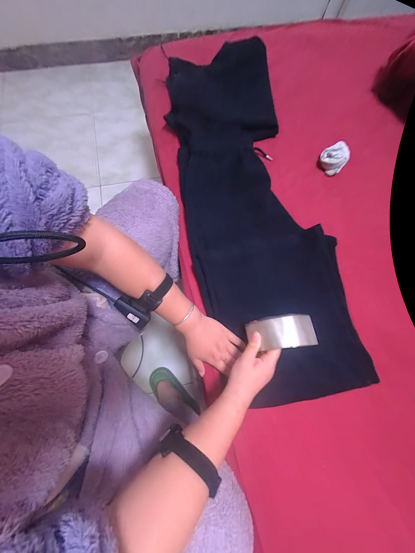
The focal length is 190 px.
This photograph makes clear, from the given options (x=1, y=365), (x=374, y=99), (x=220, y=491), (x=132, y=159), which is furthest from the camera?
(x=132, y=159)

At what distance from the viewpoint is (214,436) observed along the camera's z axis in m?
0.272

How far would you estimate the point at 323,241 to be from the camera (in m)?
0.416

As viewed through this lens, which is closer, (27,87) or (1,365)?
(1,365)

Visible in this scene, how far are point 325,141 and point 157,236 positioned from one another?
0.551 meters

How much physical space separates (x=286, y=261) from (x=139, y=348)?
0.712 m

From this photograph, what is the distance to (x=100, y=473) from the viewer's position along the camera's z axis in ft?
0.949

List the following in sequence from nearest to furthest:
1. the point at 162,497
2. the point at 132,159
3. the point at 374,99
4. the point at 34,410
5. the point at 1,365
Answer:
the point at 1,365 < the point at 34,410 < the point at 162,497 < the point at 374,99 < the point at 132,159

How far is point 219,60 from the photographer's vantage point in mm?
462

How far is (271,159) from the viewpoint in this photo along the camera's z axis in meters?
0.501

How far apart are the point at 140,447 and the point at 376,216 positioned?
75.0 centimetres

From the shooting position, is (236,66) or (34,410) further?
(236,66)

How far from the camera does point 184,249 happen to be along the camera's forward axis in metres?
0.484

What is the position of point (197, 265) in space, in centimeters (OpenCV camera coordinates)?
(-2.4, -2.7, 45.2)

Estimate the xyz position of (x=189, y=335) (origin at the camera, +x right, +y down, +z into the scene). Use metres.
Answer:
(-0.036, 0.119, 0.380)

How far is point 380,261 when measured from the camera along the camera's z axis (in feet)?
1.543

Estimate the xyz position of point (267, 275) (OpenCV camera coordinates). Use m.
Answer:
(0.142, -0.001, 0.442)

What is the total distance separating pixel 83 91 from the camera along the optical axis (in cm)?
103.3

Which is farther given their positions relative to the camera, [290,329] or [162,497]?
[290,329]

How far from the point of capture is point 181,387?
73.8 cm

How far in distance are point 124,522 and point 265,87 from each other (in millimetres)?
805

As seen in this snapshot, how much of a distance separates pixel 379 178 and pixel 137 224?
666 mm

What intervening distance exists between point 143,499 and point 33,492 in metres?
0.119
